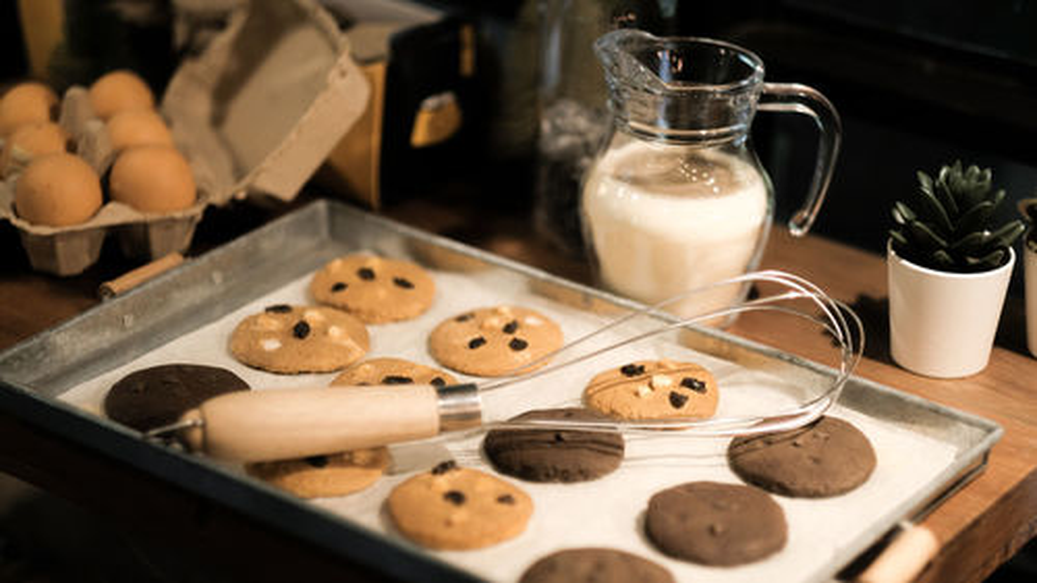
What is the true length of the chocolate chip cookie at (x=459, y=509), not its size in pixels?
roughly 6.4 centimetres
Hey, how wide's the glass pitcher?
roughly 11.7 centimetres
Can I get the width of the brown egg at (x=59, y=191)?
roughly 4.5 centimetres
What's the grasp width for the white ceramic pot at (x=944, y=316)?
roughly 5.7 centimetres
